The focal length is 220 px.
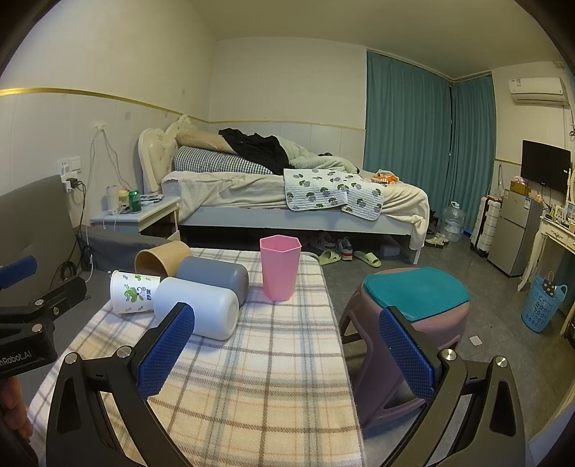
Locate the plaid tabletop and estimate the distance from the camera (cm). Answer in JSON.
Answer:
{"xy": [273, 359], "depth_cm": 24.4}

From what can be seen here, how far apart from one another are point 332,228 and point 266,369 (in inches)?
51.06

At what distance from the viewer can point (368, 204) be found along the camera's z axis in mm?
1386

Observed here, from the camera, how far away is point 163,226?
1248mm

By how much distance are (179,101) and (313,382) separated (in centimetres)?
236.3

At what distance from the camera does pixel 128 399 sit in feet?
0.128

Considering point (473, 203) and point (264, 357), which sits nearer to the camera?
point (264, 357)

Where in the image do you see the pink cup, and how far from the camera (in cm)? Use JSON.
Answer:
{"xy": [279, 268], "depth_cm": 33.3}

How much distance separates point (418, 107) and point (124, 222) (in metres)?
3.681

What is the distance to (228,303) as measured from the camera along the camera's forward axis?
255 millimetres

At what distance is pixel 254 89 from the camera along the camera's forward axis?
234.5 centimetres

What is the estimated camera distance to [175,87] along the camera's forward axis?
1.509 metres

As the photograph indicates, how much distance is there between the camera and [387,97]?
2396mm

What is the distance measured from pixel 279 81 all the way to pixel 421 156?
2284 mm

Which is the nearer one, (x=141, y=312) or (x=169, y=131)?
(x=141, y=312)

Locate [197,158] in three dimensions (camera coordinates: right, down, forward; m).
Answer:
(-0.677, -0.631, 1.500)

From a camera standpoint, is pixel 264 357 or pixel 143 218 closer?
pixel 264 357

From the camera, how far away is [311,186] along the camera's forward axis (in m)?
1.381

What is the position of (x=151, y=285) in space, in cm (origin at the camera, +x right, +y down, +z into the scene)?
(-20.2, 6.5, 28.2)
